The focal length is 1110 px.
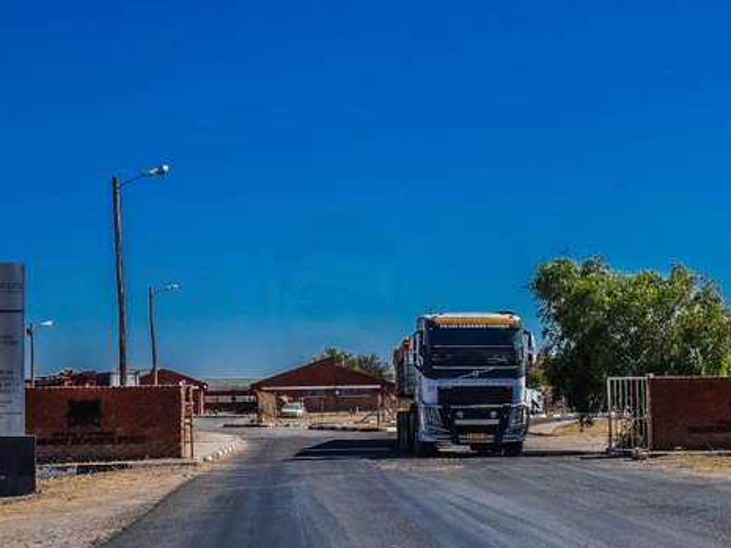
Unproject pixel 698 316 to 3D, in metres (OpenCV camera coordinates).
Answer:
(13.16, 1.69, 43.10)

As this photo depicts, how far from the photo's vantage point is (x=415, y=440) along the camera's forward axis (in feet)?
101

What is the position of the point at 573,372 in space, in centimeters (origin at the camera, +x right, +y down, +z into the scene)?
(864, 414, 4561)

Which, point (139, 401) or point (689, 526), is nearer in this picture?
point (689, 526)

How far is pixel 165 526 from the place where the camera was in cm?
1445

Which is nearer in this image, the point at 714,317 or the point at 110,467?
the point at 110,467

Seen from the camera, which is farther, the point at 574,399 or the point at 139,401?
the point at 574,399

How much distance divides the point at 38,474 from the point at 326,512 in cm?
1485

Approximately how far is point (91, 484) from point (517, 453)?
12.0 m

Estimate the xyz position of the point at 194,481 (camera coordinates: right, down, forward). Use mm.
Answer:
(-3600, 4392, 23482)

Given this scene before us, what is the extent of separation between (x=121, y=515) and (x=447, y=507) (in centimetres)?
500

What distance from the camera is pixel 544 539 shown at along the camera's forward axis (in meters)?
11.7

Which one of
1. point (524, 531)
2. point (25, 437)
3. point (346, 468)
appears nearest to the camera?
point (524, 531)

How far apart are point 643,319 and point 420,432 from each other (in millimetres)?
16975

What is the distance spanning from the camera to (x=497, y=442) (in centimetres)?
2962

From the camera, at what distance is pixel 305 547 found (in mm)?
11678

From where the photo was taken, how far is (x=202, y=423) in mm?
74606

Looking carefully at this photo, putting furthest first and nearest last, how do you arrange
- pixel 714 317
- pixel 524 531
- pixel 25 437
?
pixel 714 317, pixel 25 437, pixel 524 531

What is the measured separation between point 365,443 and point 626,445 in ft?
39.0

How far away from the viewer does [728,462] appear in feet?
86.2

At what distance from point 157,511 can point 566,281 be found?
3197 cm

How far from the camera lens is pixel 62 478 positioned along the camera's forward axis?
2669 centimetres

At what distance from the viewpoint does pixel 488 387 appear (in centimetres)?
2952
